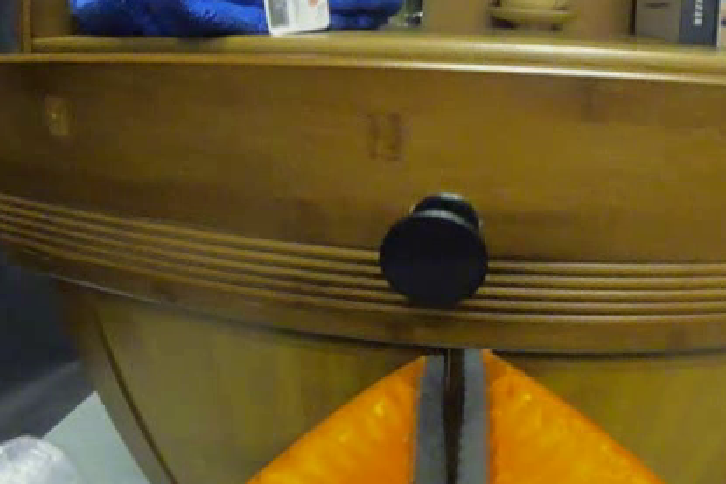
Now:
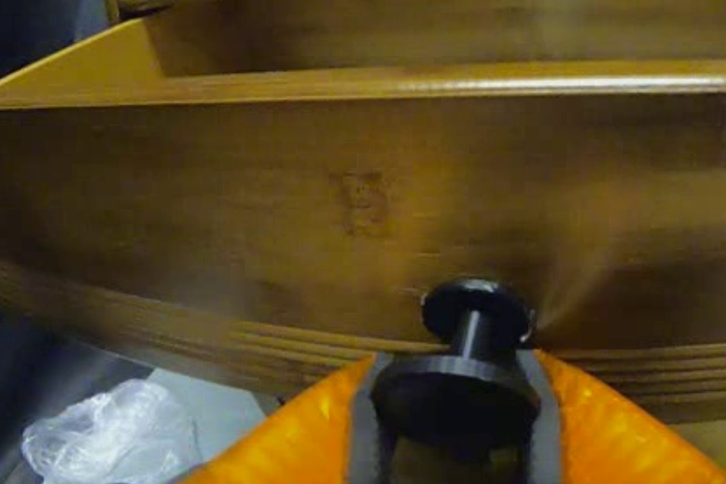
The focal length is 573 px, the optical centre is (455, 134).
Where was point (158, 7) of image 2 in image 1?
[70, 61]
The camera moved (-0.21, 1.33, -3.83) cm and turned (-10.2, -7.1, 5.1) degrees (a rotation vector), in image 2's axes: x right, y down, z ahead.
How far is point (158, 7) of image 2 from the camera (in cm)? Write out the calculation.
Same point in image 1: (70, 61)
Lens distortion: too large to triangulate
Depth by eye ≈ 34.1 cm
